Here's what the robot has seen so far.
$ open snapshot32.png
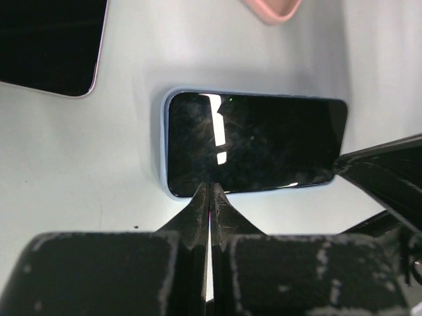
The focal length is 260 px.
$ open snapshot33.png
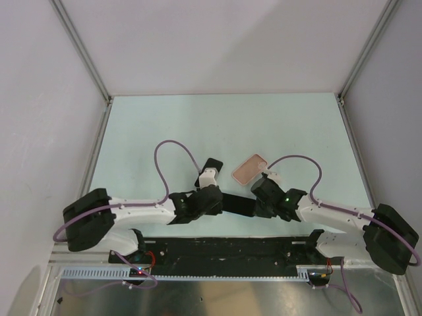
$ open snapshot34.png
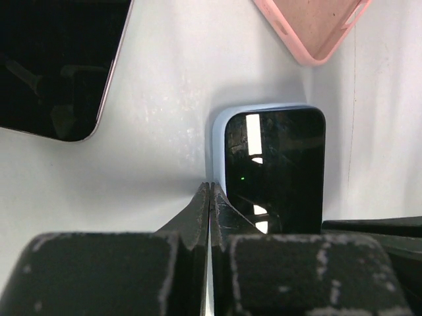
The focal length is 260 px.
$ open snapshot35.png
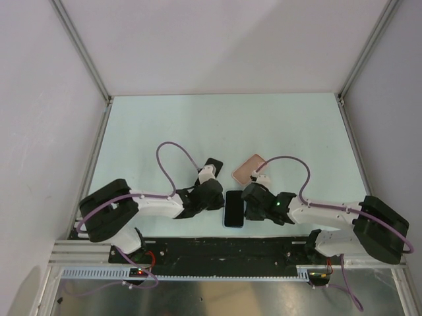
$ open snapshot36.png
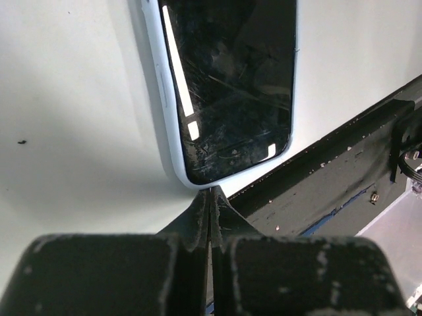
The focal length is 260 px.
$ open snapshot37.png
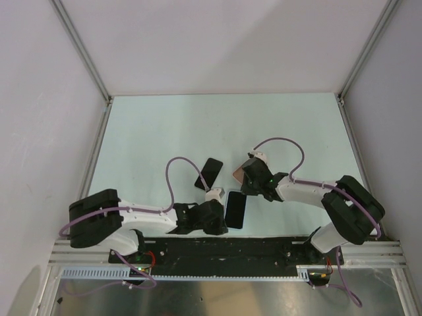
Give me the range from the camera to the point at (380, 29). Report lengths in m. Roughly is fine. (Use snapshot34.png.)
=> 0.20m
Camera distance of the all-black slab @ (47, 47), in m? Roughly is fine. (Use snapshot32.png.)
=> 0.13m
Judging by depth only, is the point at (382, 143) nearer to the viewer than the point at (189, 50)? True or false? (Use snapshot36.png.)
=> false
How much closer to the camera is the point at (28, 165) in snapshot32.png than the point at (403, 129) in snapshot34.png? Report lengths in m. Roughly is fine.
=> 0.10m
